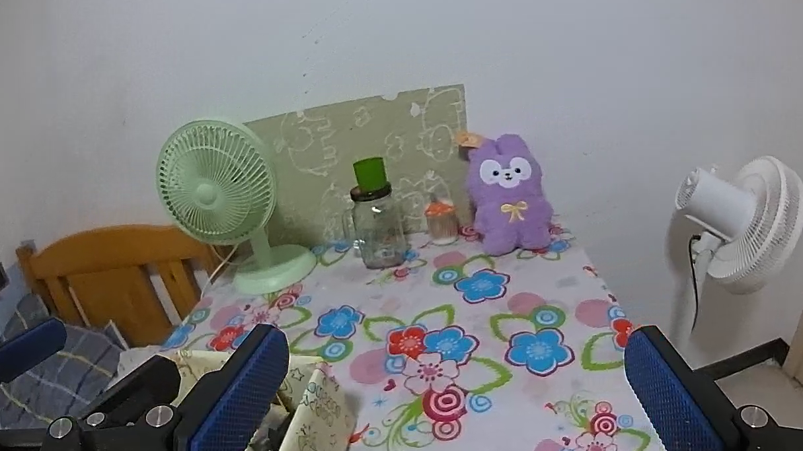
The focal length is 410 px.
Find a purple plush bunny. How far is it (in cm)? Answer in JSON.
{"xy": [504, 181], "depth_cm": 69.2}
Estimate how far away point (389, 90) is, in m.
0.73
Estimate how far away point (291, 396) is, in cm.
35.3
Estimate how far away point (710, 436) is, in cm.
6.2
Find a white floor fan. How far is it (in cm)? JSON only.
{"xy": [750, 217], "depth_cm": 63.0}
